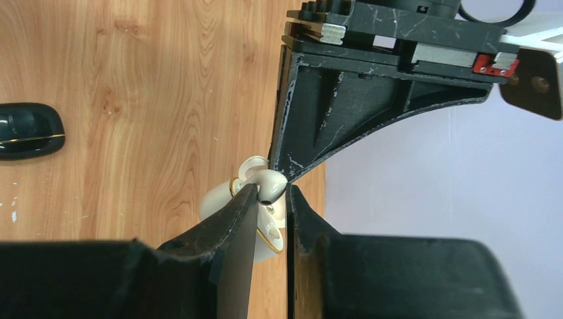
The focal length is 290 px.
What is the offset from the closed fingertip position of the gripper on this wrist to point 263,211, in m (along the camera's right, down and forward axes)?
(-0.002, 0.011, 0.010)

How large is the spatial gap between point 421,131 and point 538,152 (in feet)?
0.524

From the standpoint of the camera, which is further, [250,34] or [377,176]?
[377,176]

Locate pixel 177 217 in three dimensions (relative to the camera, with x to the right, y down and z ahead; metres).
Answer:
(-0.123, 0.072, 0.345)

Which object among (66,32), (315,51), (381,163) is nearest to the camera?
(315,51)

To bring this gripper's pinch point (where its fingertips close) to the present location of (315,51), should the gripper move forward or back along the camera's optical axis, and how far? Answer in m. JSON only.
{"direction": "back", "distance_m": 0.031}

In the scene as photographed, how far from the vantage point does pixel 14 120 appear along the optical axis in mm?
221

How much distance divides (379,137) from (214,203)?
0.454m

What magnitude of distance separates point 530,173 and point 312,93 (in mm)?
440

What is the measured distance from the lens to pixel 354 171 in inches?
22.69

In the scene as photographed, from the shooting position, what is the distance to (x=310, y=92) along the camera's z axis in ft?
0.449

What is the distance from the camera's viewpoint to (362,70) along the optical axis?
0.123m

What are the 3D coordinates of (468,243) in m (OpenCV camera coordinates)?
(0.023, 0.010, 0.034)

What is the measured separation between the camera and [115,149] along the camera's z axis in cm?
29.3

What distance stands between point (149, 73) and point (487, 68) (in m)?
0.315

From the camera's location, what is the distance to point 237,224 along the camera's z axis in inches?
3.69

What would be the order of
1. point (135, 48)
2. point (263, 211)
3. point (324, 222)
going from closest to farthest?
point (324, 222) → point (263, 211) → point (135, 48)

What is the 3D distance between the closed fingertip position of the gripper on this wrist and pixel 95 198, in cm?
21.7

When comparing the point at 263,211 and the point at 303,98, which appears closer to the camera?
the point at 303,98

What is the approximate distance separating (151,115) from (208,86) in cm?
9.4

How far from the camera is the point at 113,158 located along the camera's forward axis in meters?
0.291

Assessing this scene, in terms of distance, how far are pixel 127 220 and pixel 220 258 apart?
276 mm

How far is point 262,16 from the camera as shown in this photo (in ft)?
1.552

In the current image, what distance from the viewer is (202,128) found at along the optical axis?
0.377 metres

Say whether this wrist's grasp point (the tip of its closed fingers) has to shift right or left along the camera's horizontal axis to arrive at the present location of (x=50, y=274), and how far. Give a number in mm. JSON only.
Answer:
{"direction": "left", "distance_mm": 20}

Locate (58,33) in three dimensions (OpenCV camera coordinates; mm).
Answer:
(-201, -113, 258)

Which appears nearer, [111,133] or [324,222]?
[324,222]
